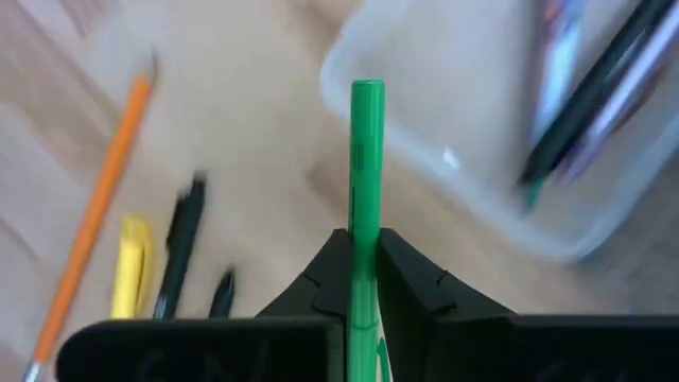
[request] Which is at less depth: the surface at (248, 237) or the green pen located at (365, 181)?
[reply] The green pen located at (365, 181)
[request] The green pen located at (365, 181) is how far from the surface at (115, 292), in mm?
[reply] 154 millimeters
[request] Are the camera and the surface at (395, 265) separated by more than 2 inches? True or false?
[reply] True
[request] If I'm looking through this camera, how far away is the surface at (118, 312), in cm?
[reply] 17.4 centimeters
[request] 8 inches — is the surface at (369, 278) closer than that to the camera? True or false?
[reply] True
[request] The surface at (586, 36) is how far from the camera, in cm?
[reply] 16.6 centimeters
